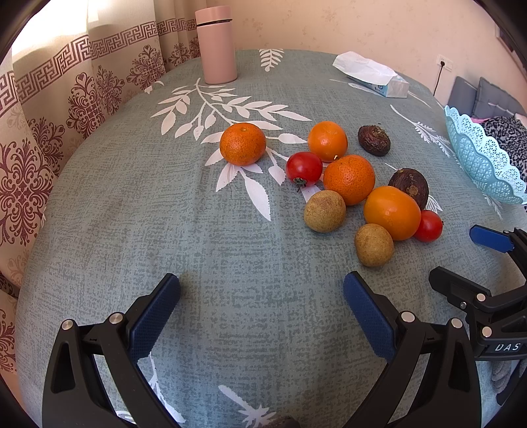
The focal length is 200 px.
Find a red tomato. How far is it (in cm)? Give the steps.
Pixel: (304, 165)
Endpoints: (291, 155), (316, 180)
Size in the image = √((316 - 291)² + (180 - 155)²) = 35 px
Physical size ≈ 2.7 cm
Distance from the camera = focal length × physical size / size in the image = 200 × 2.7 / 35 = 15.4 cm
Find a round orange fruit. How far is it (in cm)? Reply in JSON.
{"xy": [242, 143], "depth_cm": 15.2}
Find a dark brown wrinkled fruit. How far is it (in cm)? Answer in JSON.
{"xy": [408, 180], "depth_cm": 13.0}
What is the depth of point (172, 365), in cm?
8.1
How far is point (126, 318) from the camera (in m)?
0.063
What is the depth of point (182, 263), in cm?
11.8
